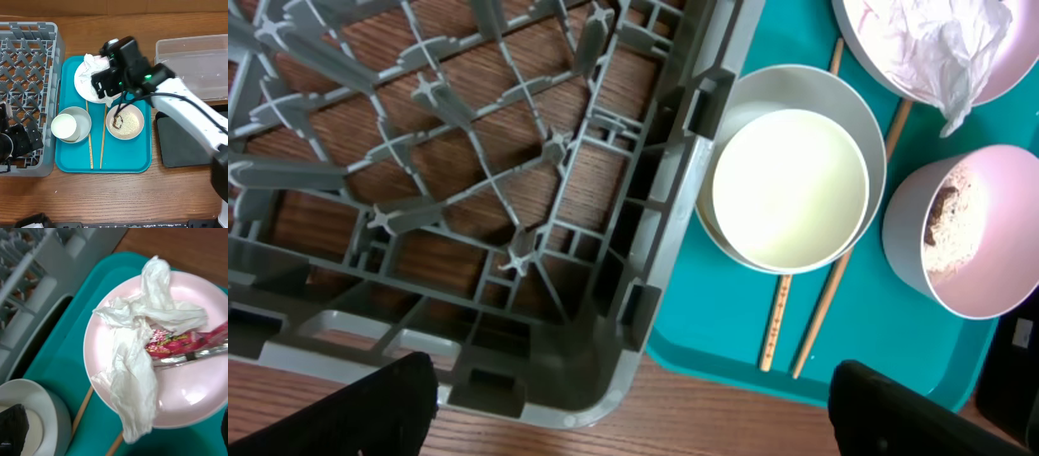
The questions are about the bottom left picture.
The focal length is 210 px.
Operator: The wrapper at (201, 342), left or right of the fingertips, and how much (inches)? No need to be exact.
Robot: About 3 in right.
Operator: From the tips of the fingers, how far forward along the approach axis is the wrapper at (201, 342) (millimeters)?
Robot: 115 mm more.
